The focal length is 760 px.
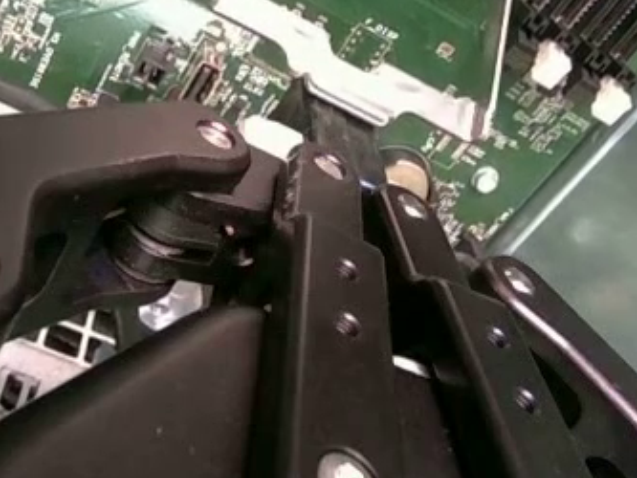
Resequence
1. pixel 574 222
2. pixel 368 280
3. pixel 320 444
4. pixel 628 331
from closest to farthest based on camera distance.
1. pixel 320 444
2. pixel 368 280
3. pixel 628 331
4. pixel 574 222

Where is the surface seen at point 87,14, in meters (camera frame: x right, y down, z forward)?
(-0.059, -0.057, 0.184)

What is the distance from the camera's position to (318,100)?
15.1 cm

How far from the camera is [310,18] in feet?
0.62

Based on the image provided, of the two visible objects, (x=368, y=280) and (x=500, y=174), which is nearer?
(x=368, y=280)

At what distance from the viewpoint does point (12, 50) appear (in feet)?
0.62

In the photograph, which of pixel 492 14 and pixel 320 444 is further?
pixel 492 14

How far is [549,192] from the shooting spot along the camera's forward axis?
22.7 cm

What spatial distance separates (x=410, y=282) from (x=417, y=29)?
0.10 m

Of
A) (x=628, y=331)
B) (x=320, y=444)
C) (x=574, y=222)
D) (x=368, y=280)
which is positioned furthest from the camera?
(x=574, y=222)

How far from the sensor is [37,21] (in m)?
0.18

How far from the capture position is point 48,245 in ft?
0.31

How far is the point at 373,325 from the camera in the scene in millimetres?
89

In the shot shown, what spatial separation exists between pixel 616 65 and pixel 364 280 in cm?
12.8

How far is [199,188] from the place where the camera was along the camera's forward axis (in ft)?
0.36

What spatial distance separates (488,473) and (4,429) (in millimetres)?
48

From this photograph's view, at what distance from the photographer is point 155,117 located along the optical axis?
0.11m

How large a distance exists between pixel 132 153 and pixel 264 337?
0.03m

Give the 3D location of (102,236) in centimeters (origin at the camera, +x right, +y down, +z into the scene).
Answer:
(-3.1, 0.0, 10.9)

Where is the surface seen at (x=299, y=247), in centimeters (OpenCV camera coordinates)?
(-0.3, 0.1, 9.6)

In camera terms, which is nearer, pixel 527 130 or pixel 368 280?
pixel 368 280

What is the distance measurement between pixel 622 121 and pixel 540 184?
0.098ft

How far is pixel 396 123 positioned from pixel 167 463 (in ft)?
0.52
